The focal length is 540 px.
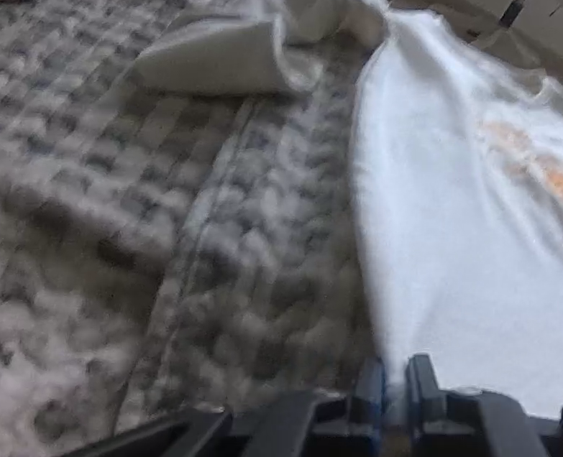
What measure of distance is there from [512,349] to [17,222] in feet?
0.755

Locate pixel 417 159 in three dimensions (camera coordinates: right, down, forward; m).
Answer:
(0.079, -0.041, 0.310)

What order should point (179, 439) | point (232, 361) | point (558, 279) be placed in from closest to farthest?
point (179, 439)
point (232, 361)
point (558, 279)

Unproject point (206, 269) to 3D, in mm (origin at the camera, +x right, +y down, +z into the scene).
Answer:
(-32, 17, 224)

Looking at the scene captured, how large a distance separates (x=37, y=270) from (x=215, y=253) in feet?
0.256

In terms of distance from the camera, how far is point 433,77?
389 millimetres

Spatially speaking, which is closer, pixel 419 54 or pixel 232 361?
pixel 232 361

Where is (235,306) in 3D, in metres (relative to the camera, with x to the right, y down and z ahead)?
(-0.019, 0.032, 0.220)

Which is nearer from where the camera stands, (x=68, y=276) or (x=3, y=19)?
(x=68, y=276)

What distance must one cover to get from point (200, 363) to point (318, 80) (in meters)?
0.214

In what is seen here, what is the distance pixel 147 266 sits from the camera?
8.98 inches

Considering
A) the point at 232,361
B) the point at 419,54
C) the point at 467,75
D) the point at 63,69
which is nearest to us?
the point at 232,361

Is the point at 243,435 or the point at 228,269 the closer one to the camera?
the point at 243,435

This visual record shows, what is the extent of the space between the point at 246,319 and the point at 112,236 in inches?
2.71

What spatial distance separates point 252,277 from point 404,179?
111 mm

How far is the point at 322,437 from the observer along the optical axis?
94 millimetres

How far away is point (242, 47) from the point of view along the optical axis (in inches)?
12.20

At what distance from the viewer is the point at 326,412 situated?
0.327 ft

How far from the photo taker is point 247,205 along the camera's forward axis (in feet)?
0.825

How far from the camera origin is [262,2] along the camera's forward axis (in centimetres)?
39.2

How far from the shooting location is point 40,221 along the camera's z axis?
8.64 inches

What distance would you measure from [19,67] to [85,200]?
144 mm

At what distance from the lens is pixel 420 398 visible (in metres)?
0.110
